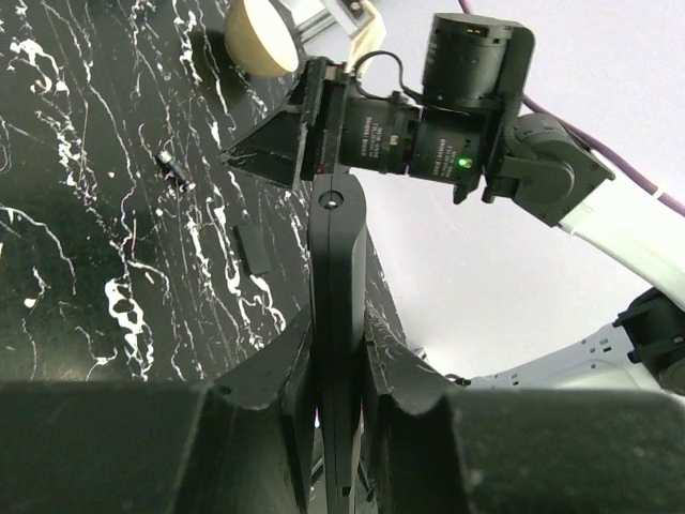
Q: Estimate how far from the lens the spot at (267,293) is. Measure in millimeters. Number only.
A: 468
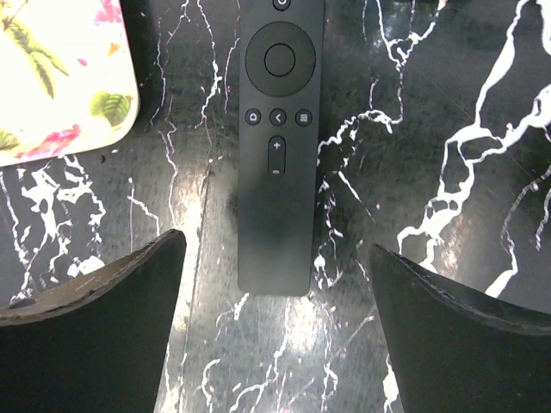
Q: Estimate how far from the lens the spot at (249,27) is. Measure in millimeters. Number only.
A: 152
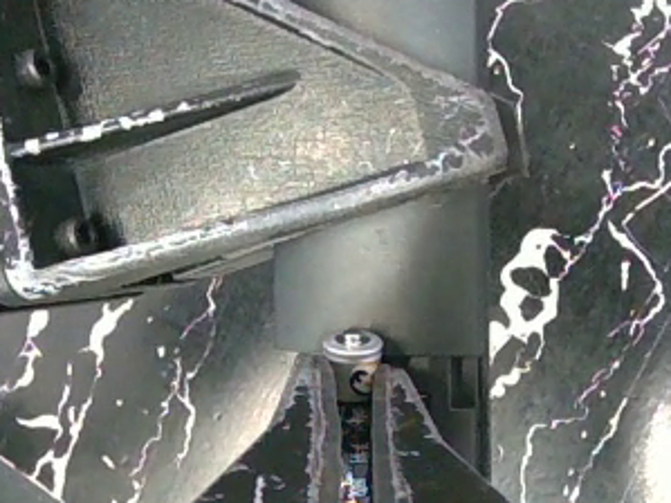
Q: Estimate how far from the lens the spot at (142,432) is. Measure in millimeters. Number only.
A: 385
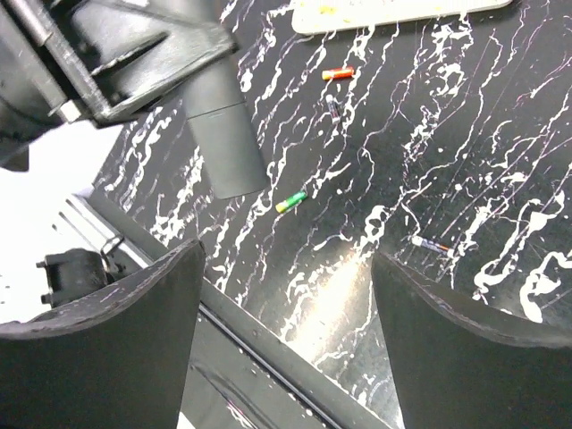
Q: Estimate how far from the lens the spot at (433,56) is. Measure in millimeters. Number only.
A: 426
